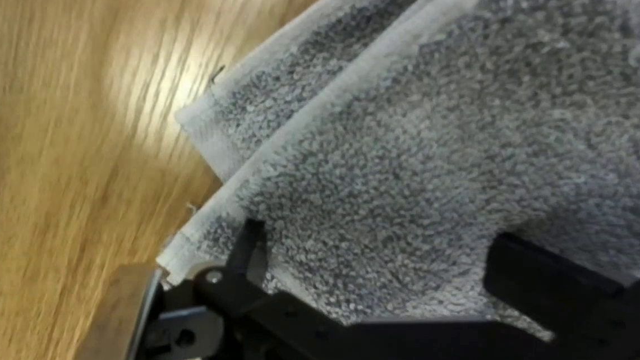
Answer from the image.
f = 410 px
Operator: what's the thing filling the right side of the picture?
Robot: it's a gray terry cloth towel.
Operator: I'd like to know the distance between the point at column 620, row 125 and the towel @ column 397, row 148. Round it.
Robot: around 3 in
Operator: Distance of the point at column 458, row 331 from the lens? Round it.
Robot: around 4 in
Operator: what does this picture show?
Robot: a gray towel lies folded on a wooden surface, with a black gripper's fingers reaching in from the bottom of the view.
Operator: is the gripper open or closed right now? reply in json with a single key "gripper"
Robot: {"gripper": "open"}
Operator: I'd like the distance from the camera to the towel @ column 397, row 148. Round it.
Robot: around 5 in
